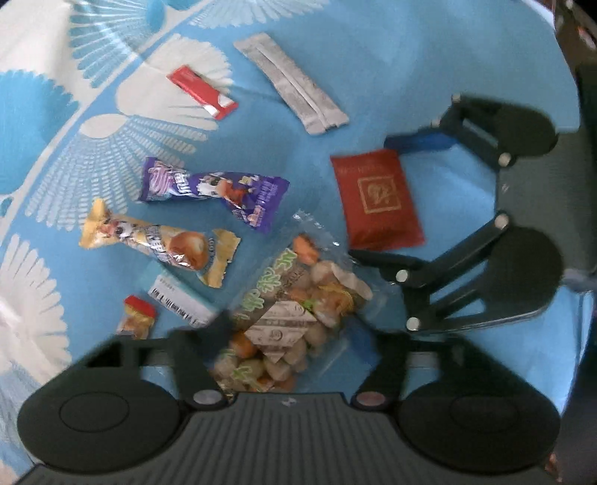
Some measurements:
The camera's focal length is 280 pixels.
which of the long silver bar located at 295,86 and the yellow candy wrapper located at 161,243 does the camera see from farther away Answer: The long silver bar
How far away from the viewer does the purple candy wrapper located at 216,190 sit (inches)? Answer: About 6.6 inches
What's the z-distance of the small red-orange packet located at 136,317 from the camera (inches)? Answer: About 6.7 inches
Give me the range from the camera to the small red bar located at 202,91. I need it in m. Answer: About 0.220 metres
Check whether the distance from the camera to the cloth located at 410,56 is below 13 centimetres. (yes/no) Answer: No
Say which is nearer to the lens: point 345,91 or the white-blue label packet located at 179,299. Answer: The white-blue label packet located at 179,299
